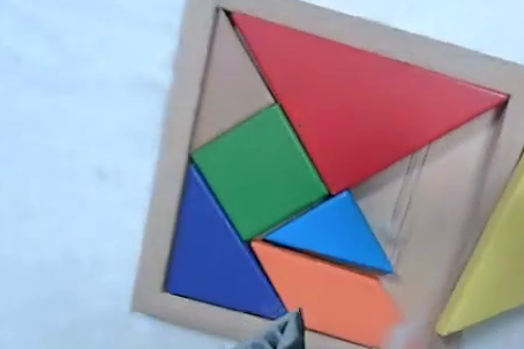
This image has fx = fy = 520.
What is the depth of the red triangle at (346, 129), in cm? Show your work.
Real size ≈ 4.7 cm
Endpoints: (329, 190), (370, 52)
Size in the image = sqrt((370 - 329)^2 + (190 - 52)^2) = 144 px
Depth = focal length * real size / size in the image = 520 * 4.7 / 144 = 17.0 cm
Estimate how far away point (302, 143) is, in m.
0.177
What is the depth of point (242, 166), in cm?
17.9
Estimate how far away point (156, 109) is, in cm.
18.6
